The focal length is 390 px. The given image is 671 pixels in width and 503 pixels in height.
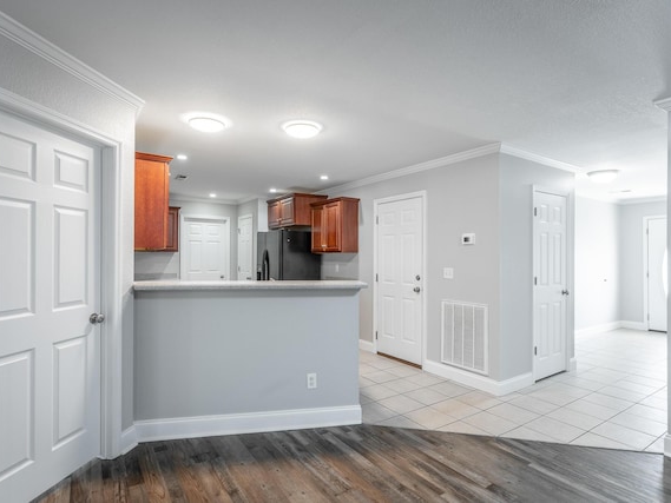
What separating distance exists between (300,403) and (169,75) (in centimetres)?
244

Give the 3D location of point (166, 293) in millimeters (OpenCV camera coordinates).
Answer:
(-1194, 300, 2688)

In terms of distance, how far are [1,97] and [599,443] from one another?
417 centimetres

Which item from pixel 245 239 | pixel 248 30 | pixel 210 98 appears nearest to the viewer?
pixel 248 30

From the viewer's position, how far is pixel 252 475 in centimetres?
230

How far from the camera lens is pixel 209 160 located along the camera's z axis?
4.36 metres

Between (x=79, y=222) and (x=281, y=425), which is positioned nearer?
(x=79, y=222)

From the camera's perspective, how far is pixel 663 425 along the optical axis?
315 centimetres

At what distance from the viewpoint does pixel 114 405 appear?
7.99 ft

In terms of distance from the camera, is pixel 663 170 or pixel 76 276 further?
pixel 663 170

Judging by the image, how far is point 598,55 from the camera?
6.92ft

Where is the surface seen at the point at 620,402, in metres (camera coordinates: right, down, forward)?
(2.64, 1.40, 3.66)

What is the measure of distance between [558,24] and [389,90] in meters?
0.97

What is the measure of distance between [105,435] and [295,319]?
4.69 feet

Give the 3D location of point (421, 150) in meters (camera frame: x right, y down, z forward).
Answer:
(0.87, -1.03, 3.93)

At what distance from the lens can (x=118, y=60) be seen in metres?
2.12

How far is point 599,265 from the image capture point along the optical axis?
6.91 m

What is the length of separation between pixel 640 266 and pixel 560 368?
157 inches

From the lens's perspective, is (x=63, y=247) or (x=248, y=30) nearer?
(x=248, y=30)

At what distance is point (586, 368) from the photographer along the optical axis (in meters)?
4.82

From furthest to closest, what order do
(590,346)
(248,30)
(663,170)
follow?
(590,346)
(663,170)
(248,30)

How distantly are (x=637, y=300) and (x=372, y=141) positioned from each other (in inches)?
258

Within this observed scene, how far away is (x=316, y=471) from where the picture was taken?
7.75 feet
